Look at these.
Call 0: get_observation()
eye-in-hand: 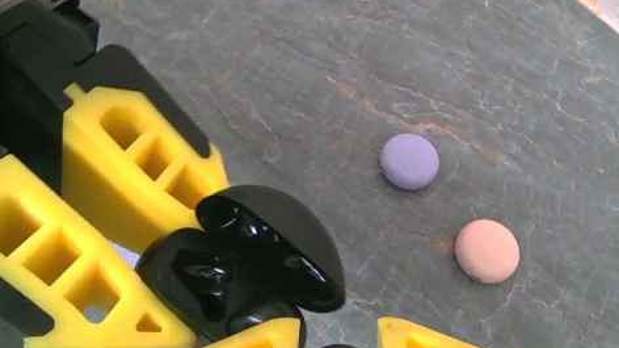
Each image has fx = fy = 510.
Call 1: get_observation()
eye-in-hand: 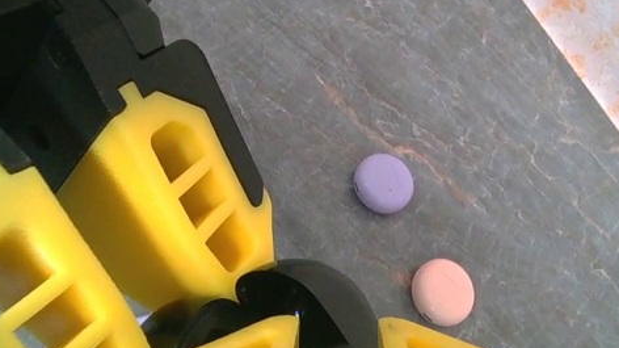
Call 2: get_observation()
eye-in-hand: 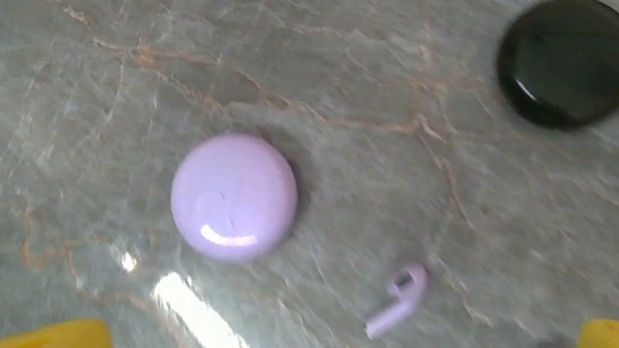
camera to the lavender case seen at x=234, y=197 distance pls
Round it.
8 inches
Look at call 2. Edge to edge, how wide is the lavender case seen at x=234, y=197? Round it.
2 inches
